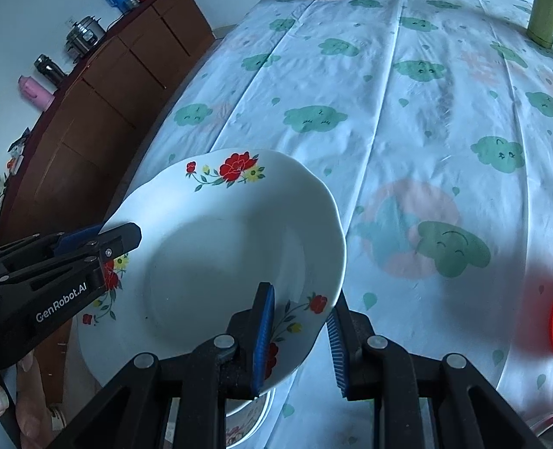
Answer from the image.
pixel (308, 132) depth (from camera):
270 mm.
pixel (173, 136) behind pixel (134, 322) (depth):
202 mm.
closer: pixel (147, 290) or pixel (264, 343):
Pixel (264, 343).
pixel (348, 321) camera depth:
88 mm.
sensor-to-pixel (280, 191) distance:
161 mm.
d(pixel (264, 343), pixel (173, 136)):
343 mm.
